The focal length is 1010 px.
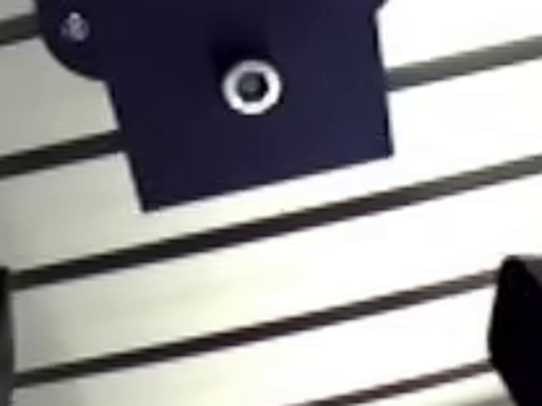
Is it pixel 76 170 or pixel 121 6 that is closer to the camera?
pixel 121 6

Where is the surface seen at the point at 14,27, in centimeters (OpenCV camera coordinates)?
(-8.5, -5.9, 32.4)

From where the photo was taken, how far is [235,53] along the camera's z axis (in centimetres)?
26.0

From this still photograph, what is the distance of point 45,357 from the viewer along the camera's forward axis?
0.397 m

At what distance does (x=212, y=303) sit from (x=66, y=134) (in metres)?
0.094

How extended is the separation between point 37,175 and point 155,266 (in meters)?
0.060

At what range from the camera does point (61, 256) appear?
0.370m

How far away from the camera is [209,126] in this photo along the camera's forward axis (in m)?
0.271

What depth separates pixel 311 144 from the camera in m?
0.280

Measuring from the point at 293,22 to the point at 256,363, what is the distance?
19.3 centimetres

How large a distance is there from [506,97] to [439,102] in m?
0.027

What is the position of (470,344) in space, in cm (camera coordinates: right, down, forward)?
(8.8, 6.1, 42.9)

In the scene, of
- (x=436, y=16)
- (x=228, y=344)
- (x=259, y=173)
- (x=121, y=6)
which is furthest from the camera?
(x=228, y=344)

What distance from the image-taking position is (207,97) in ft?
0.874

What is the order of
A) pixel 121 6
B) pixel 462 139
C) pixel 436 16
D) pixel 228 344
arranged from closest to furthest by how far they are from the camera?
pixel 121 6, pixel 436 16, pixel 462 139, pixel 228 344

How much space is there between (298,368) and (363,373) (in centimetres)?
3.0

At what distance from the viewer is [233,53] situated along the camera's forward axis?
0.260 m

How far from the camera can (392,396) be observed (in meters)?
0.440

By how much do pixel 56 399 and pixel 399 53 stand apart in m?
0.203

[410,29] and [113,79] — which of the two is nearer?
[113,79]

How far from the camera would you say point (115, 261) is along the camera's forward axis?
1.248ft

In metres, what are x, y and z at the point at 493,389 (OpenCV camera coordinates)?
(0.104, 0.085, 0.448)
